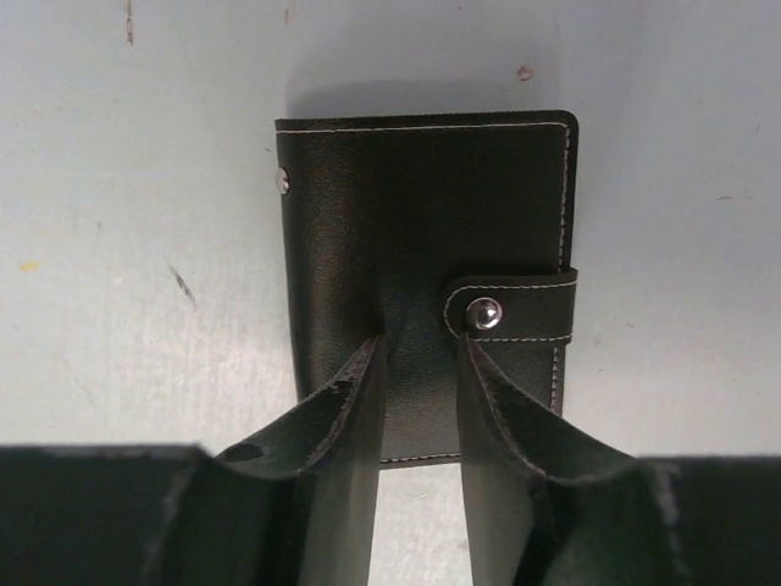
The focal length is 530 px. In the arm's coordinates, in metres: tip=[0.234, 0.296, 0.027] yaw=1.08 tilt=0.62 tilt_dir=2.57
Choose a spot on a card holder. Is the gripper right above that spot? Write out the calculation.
Card holder: at (428, 232)
Going straight down, the gripper lands at: (419, 350)
Error right in the picture ≈ 0.002 m
Error up in the picture ≈ 0.034 m
Picture right, in the arm's axes = (cos(yaw), sin(yaw)) = (cos(1.08), sin(1.08)) = (0.471, 0.882)
Picture up, in the arm's axes = (-sin(yaw), cos(yaw)) = (-0.882, 0.471)
Move = error right * picture right + error up * picture up = 0.002 * (0.471, 0.882) + 0.034 * (-0.882, 0.471) = (-0.029, 0.018) m
Goal = tip + move = (0.234, 0.296) + (-0.029, 0.018) = (0.205, 0.314) m
Length of the move = sqrt((-0.029)^2 + 0.018^2) = 0.034 m
Lined up (within 0.02 m)? 0.034 >= 0.02, so no
